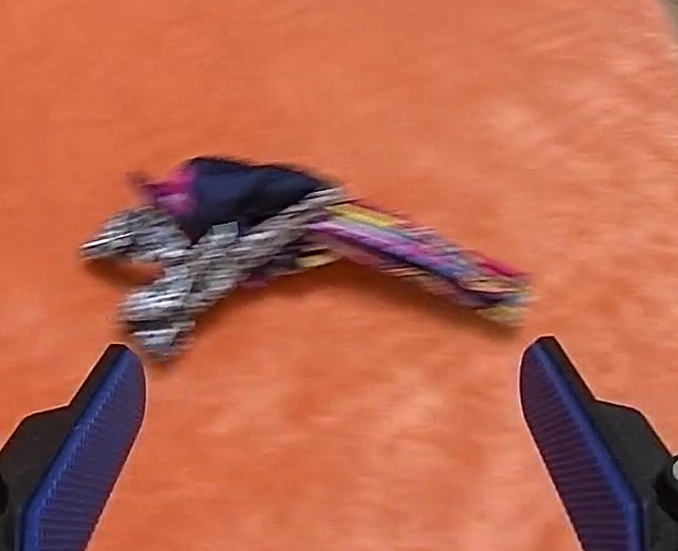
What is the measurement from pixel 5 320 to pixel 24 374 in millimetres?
30

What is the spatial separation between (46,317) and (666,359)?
1.197ft

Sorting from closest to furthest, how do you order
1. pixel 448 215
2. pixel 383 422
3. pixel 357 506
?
pixel 357 506, pixel 383 422, pixel 448 215

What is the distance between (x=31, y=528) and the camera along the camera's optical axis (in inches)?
2.81

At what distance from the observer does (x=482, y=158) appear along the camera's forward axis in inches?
16.49

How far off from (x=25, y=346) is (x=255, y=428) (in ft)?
0.39

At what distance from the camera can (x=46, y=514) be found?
2.93 inches

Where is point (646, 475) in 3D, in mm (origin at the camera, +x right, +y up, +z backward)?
(44, -30, -81)

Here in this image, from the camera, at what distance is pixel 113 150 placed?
0.35m

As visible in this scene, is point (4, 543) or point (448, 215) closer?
point (4, 543)

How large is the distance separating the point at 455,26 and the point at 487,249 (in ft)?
0.73

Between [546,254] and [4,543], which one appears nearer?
[4,543]

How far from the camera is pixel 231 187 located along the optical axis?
0.30 m

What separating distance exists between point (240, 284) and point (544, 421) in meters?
0.24

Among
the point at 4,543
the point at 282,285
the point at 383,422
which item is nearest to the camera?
the point at 4,543

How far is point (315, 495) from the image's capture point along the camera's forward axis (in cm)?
28.3

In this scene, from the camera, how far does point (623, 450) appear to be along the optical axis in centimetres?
8.6

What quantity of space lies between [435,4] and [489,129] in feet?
0.48

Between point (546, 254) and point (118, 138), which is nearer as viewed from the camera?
point (118, 138)

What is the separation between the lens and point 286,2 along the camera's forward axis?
17.91 inches

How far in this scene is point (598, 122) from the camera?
0.47 meters

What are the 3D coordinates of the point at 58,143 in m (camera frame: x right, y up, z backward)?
(-0.166, 0.074, -0.341)

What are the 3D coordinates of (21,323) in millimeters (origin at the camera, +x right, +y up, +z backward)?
(-156, -28, -285)
